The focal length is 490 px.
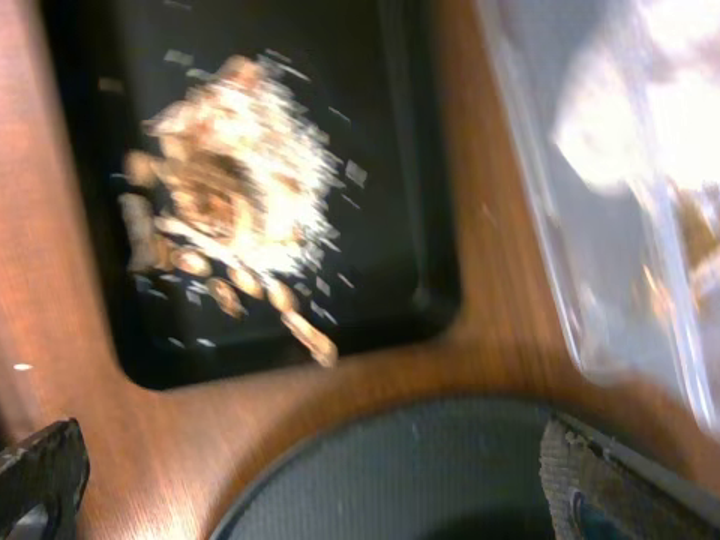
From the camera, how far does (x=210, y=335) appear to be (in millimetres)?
285

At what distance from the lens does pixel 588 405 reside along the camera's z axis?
1.101 ft

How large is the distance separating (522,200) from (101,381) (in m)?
0.278

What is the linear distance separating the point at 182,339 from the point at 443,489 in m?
0.196

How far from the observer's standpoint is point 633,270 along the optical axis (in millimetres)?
309

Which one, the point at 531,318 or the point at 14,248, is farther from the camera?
the point at 531,318

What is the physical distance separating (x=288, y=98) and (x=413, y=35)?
0.258 ft

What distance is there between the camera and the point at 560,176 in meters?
0.297

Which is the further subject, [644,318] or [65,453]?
[644,318]

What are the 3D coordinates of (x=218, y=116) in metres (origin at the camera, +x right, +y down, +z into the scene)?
(-0.078, -0.085, 0.262)

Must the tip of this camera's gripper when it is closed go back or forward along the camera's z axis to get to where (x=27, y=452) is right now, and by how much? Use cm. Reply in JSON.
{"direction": "back", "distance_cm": 2.2}

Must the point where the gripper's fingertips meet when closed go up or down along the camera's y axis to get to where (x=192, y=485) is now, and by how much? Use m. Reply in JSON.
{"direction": "down", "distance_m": 0.103}

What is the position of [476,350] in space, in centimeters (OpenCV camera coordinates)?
(7.3, 5.1, 31.6)

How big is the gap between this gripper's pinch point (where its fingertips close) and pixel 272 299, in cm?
19.6

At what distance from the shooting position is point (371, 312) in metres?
0.297

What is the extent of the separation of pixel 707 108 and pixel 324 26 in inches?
7.99

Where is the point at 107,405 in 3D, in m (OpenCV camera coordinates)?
(-0.154, 0.083, 0.284)

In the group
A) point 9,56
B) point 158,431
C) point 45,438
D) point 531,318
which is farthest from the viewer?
point 531,318

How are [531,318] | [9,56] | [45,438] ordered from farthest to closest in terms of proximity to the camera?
[531,318]
[9,56]
[45,438]

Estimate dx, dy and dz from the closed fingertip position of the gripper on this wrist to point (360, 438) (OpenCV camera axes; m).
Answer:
(0.009, 0.073, 0.216)

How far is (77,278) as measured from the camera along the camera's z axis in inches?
10.59

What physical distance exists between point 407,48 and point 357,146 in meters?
0.060

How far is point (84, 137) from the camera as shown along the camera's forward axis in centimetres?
25.6

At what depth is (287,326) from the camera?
0.289 meters

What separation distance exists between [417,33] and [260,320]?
0.614 feet

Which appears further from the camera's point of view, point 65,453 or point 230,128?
point 230,128

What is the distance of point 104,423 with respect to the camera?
11.24 inches
